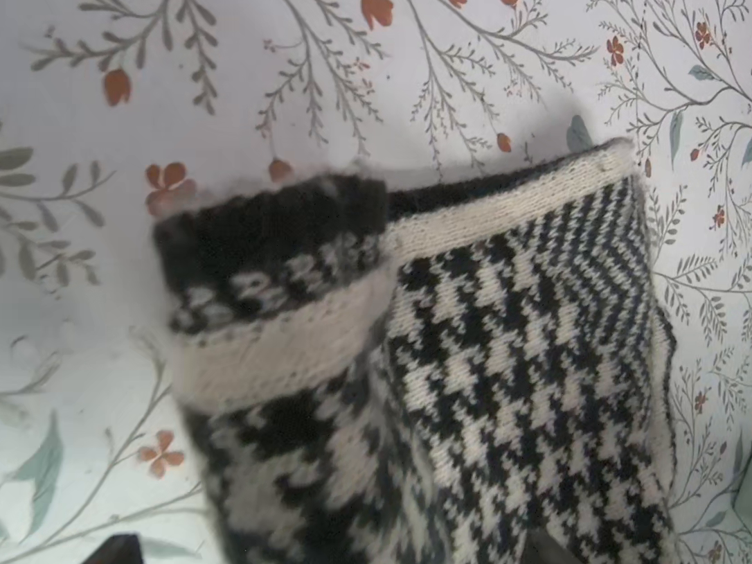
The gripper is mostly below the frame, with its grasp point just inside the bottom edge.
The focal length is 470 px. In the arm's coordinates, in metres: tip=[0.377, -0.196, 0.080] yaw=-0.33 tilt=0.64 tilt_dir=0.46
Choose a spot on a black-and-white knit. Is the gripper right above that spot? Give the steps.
Black-and-white knit: at (425, 348)
Spot straight below the gripper: (246, 449)
Gap right in the picture: about 0.069 m
Gap up in the picture: about 0.028 m
Picture right, in the arm's axes = (cos(yaw), sin(yaw)) = (cos(-0.33), sin(-0.33)) = (0.946, -0.324)
Picture up, in the arm's axes = (-sin(yaw), cos(yaw)) = (0.324, 0.946)
Move = gap right * picture right + gap up * picture up = 0.069 * (0.946, -0.324) + 0.028 * (0.324, 0.946) = (0.074, 0.004) m
Target = tip + move = (0.377, -0.196) + (0.074, 0.004) = (0.451, -0.192) m
Length of the move = sqrt(0.074^2 + 0.004^2) = 0.074 m
Lined up (within 0.02 m)? 0.074 >= 0.02, so no
